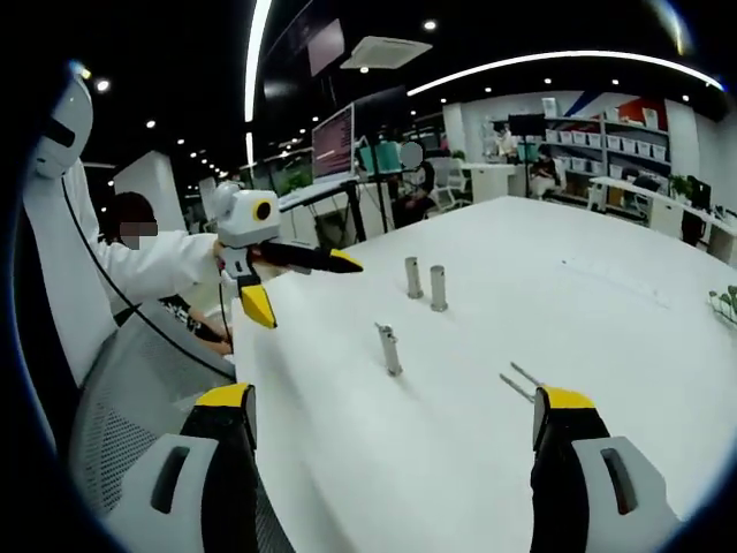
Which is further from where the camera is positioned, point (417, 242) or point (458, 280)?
point (417, 242)

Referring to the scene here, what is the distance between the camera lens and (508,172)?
10.041 ft

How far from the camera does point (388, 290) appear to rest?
42.4 centimetres

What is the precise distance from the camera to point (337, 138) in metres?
0.694

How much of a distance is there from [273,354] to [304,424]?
0.139 metres

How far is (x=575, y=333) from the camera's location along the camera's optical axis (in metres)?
0.242

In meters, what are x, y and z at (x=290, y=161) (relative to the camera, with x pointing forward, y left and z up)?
(4.704, 2.066, 2.678)

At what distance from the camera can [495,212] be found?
775 mm

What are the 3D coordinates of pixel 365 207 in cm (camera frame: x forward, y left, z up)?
(212.0, 16.2, 66.5)

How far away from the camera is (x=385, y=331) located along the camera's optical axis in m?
0.231

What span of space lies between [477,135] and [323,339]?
6.253 m

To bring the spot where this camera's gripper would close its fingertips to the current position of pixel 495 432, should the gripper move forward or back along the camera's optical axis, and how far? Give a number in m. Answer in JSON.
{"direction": "forward", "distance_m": 0.045}

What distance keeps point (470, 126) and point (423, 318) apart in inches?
249.28

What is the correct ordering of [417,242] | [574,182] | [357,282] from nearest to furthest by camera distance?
[357,282] → [417,242] → [574,182]

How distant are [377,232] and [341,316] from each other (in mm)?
1902

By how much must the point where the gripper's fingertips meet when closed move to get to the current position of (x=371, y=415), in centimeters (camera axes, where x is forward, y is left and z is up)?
(9.0, 1.6, -6.9)

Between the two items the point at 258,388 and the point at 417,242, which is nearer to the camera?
the point at 258,388

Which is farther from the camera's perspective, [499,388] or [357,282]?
[357,282]

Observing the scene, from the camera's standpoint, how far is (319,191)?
2.165ft

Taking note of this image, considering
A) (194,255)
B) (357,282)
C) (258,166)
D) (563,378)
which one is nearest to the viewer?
(563,378)

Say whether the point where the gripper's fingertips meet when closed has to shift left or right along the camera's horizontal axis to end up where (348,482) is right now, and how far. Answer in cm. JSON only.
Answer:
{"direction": "left", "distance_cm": 3.4}

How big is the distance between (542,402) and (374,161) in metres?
1.943

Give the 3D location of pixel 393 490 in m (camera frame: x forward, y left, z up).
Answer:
(0.143, -0.007, -0.165)

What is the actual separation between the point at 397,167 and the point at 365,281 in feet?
5.368

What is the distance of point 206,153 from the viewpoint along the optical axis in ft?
12.521

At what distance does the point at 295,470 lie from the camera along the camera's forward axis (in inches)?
6.44

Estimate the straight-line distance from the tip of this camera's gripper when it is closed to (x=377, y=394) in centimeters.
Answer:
12.6
